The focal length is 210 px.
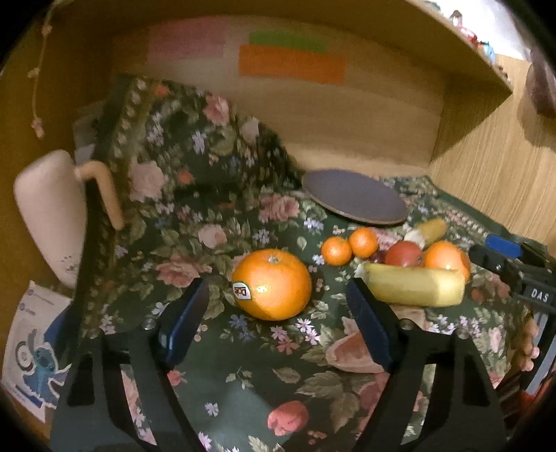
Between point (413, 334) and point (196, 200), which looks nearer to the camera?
point (413, 334)

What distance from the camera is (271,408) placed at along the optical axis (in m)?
0.10

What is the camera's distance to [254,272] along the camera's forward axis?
14.9 cm

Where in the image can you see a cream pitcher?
(48, 212)

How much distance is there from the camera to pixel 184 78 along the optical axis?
0.29 metres

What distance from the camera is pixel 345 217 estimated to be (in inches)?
12.43

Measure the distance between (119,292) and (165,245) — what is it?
0.280 feet

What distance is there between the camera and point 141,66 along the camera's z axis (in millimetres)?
252

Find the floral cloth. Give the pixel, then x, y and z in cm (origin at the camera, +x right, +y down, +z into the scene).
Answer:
(243,375), at (-2.4, 10.3, 11.7)

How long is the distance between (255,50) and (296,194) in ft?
0.91

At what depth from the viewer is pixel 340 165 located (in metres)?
0.45

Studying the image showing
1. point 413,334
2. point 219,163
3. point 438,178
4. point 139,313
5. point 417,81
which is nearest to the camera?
point 413,334

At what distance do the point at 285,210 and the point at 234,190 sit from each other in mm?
86

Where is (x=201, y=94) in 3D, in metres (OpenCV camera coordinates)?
(-0.102, -0.173, 0.233)

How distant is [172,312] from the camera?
7.5cm

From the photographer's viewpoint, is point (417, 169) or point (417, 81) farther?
point (417, 169)

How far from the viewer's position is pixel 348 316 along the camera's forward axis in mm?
169

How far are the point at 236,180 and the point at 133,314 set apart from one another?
9.17 inches

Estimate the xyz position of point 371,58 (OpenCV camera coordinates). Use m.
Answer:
(0.194, -0.345, 0.312)
